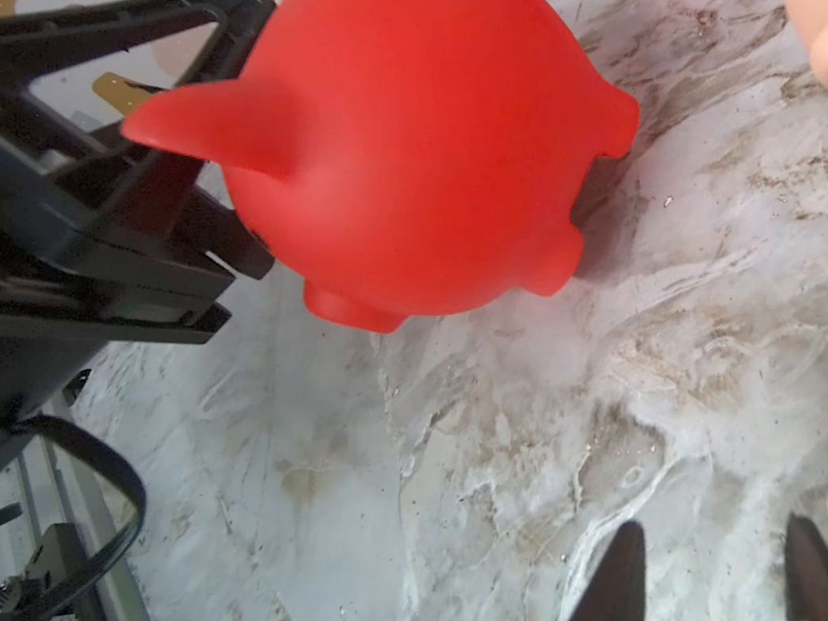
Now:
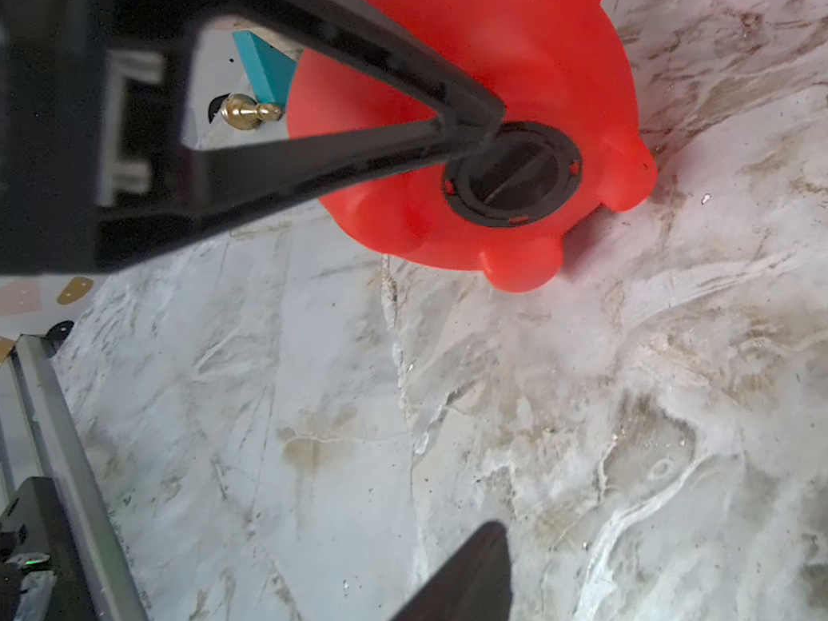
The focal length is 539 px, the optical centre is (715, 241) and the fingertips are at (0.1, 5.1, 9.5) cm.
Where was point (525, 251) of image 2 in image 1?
[485, 267]
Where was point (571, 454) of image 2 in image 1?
[548, 467]
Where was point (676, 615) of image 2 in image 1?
out of view
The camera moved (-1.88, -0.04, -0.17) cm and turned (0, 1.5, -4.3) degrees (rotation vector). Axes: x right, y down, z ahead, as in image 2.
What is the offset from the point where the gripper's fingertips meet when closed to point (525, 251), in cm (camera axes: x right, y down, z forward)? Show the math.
Match in image 1: (485, 267)
Lens distortion: small
With the camera's turn undone = (485, 267) rotated by (0, -1.5, 4.3) degrees = (467, 249)
Parallax in x = 467 − 525 = -58 px
Pixels from centre = 467 − 715 = -248 px
Depth = (focal length × move right − pixels from centre × move ahead) / parallax = (539 × (-1.88) − (-248) × (-0.17)) / (-58) = (-1013.32 − 42.16) / (-58) = -1055.48 / (-58) = 18.2 cm
Right of the camera = (x − centre x) × depth / focal length = (525 − 715) × 18.2 / 539 = -6.4 cm
Down from the camera = (y − centre y) × depth / focal length = (251 − 241) × 18.2 / 539 = 0.3 cm
Offset = (right, down, depth) − fingertips = (-6.4, 0.3, 18.2) − (0.1, 5.1, 9.5) = (-6.5, -4.8, 8.7) cm
Between the fingers? no
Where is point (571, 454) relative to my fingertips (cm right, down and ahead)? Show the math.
Match in image 1: (548, 467)
Lens distortion: small
With the camera's turn undone = (548, 467) rotated by (0, -1.5, 4.3) degrees = (516, 455)
Parallax in x = 516 − 571 = -55 px
Pixels from centre = 516 − 715 = -199 px
Depth = (focal length × move right − pixels from centre × move ahead) / parallax = (539 × (-1.88) − (-199) × (-0.17)) / (-55) = (-1013.32 − 33.83) / (-55) = -1047.15 / (-55) = 19.0 cm
Right of the camera ≈ -5.0 cm
Down from the camera ≈ 7.0 cm
Offset = (right, down, depth) − fingertips = (-5.0, 7.0, 19.0) − (0.1, 5.1, 9.5) = (-5.1, 1.9, 9.5) cm
Between the fingers? no
